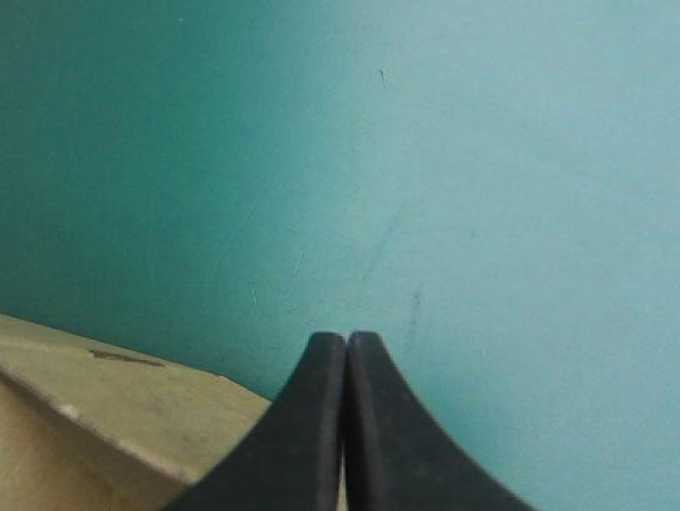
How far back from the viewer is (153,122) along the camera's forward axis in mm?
399

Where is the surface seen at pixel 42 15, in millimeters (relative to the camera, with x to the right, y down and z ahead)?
(-209, -168, 429)

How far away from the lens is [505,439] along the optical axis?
330 mm

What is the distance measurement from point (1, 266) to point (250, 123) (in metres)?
0.178

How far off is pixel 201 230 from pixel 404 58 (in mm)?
166

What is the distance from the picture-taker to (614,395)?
1.075 ft

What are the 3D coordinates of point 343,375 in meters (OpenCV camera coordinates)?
(0.001, 0.019, 0.102)

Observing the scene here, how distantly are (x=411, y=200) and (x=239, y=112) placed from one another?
0.125m

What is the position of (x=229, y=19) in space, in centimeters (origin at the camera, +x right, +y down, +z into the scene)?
(-7.4, -15.8, 40.9)

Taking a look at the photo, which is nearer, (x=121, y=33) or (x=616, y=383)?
(x=616, y=383)

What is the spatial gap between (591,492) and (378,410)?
0.275m

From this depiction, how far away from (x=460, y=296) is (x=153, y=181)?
201 mm

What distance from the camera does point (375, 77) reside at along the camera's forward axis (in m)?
0.386

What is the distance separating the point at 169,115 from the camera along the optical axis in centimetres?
39.9

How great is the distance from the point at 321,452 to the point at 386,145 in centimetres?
30.9

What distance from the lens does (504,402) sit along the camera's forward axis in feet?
1.096

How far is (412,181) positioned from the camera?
1.203 ft

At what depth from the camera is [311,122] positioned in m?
0.384

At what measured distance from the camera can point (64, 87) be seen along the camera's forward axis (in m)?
0.413
